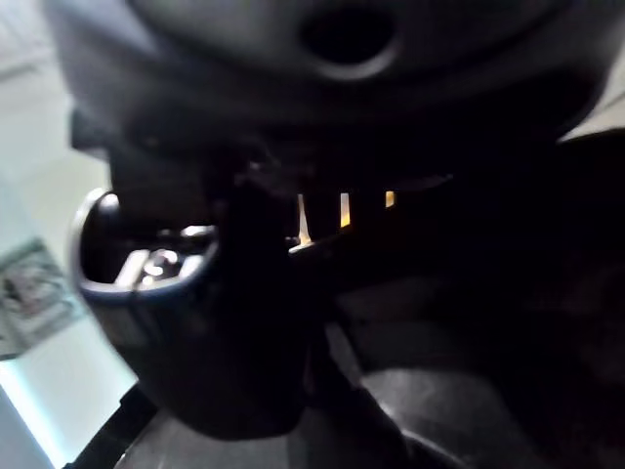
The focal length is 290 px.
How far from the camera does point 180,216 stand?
0.228ft

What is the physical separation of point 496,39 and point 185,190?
2.58 inches

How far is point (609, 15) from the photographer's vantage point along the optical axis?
0.06 metres

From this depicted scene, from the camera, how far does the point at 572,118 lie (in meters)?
0.06

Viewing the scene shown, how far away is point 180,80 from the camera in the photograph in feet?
0.17

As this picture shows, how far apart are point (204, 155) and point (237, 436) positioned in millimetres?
71

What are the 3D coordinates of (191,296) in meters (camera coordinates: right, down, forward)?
(-0.024, 0.011, 0.056)

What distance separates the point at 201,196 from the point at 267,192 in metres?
0.01

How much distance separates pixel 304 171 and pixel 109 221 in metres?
0.04

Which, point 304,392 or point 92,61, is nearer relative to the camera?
point 92,61

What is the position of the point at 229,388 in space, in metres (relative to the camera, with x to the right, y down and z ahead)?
(-0.021, 0.036, 0.071)

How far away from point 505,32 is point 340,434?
0.10 m

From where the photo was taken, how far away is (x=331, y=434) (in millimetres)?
83

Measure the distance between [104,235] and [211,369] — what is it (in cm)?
3.9

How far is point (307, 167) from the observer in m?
0.07

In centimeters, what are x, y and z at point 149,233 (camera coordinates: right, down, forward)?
(-3.9, -0.1, 6.9)

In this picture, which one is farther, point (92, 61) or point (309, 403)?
point (309, 403)

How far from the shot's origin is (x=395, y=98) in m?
0.06

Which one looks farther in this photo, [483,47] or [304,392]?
[304,392]

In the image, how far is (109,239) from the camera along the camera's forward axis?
2.65 inches

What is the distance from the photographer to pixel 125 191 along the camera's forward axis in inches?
2.51
